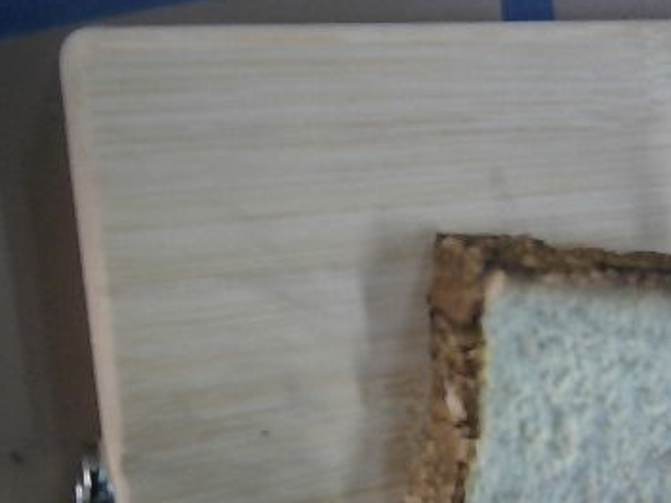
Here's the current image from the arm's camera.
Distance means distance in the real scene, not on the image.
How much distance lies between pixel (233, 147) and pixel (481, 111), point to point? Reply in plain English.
Around 0.039 m, point to point.
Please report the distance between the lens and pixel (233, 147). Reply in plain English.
About 0.127 m from the camera.
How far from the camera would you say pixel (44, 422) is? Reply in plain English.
0.141 m.
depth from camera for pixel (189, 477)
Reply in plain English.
It's about 0.136 m away.
